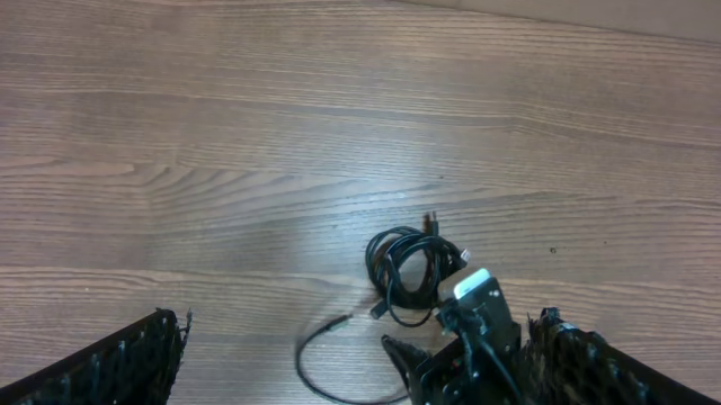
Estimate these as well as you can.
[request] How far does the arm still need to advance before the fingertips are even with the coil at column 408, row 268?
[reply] 30.6 cm.
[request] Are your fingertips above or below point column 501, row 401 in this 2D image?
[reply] Above.
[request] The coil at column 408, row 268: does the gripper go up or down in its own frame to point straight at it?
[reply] Down.
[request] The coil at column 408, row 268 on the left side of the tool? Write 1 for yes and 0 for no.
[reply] 0
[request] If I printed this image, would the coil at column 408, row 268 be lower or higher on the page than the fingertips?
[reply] Higher.
